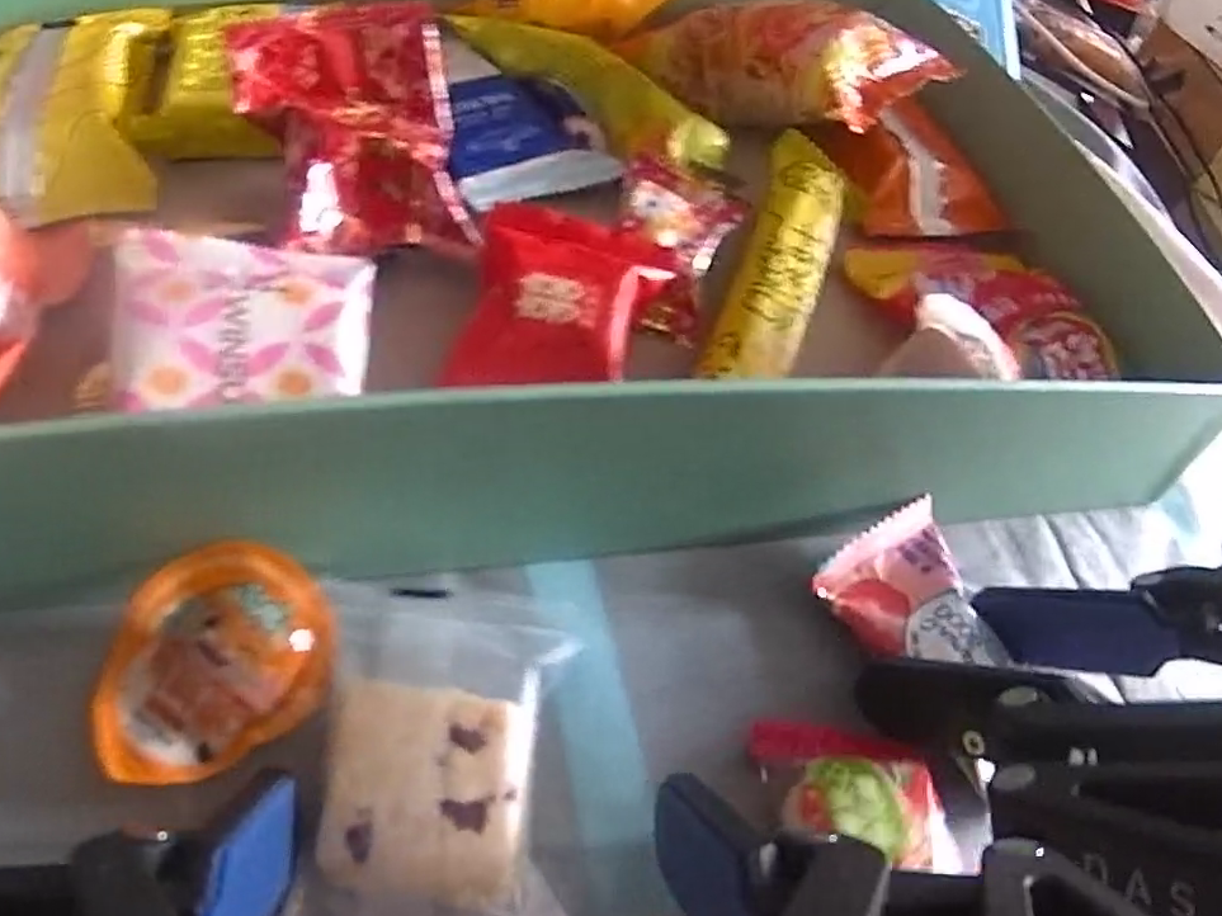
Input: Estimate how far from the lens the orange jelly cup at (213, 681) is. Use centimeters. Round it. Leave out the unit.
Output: 16
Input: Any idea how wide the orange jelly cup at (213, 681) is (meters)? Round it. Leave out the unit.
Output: 0.05
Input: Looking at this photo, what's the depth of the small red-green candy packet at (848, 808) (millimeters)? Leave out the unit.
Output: 166
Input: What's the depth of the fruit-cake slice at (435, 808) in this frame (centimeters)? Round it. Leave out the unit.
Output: 15
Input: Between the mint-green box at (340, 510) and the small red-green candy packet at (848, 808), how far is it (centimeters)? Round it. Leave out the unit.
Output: 11
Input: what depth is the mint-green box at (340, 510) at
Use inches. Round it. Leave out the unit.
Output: 7
